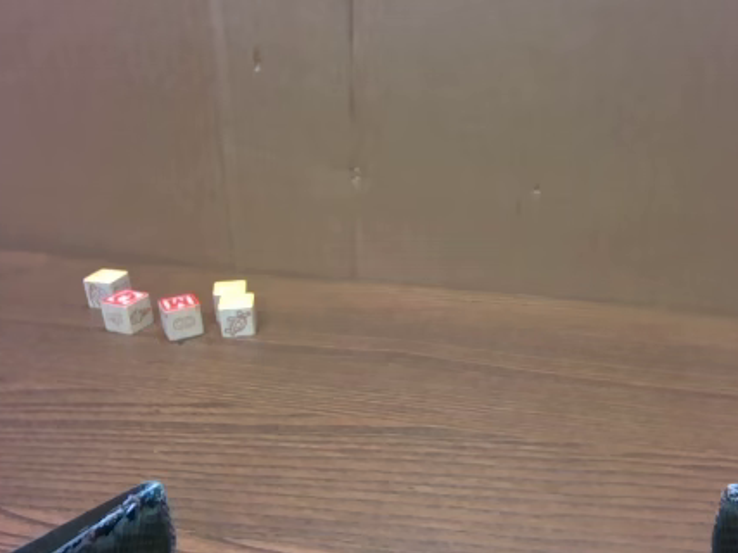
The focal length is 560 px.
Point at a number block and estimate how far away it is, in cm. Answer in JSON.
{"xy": [127, 305], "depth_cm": 50.3}
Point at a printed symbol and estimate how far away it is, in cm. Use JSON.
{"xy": [239, 320], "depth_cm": 51.1}
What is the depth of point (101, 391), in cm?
42.7
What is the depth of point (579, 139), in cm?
54.6
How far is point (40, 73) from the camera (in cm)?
59.6
